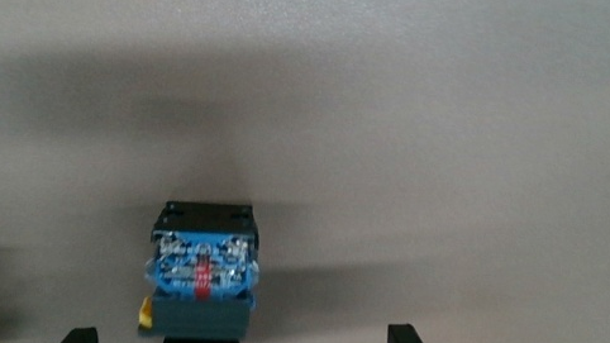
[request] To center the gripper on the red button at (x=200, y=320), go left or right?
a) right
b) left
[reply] b) left
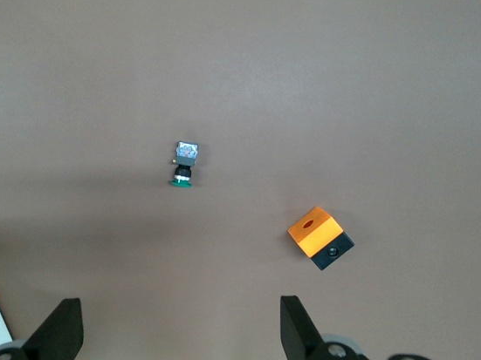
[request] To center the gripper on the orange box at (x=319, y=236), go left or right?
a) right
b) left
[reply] a) right
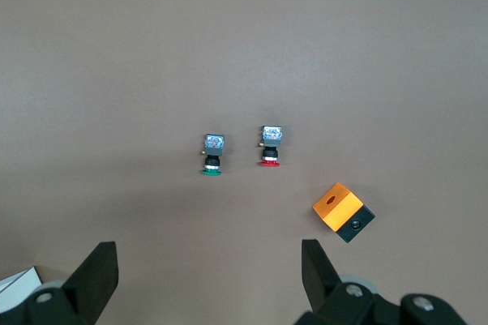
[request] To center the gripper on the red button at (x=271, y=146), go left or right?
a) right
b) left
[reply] a) right
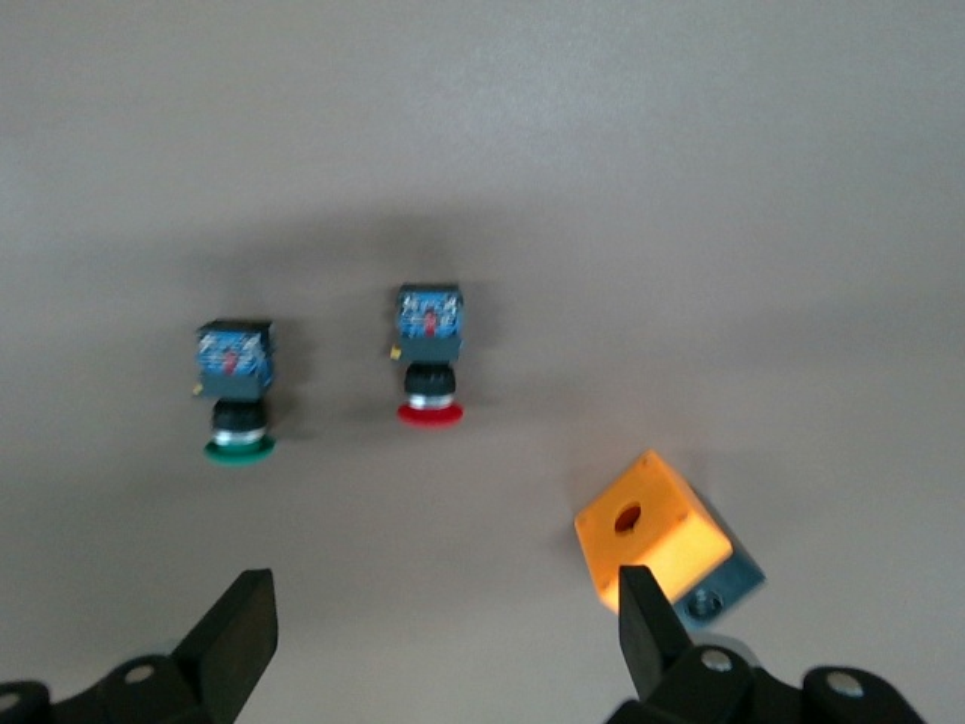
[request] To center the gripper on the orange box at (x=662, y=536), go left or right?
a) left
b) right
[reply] b) right
